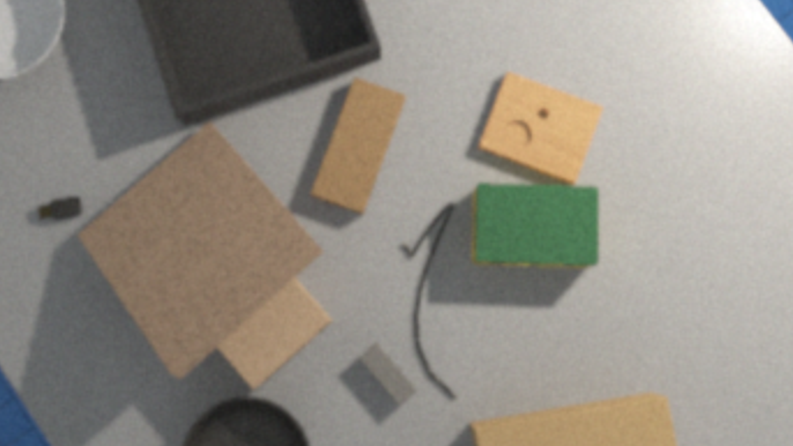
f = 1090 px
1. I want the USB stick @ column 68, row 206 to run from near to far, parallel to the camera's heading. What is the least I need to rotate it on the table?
Roughly 77 deg.
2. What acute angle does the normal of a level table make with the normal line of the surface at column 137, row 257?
Roughly 29 deg.
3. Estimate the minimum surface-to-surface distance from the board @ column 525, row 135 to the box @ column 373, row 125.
Roughly 7 cm.
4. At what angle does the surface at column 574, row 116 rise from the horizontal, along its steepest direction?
Roughly 0 deg.
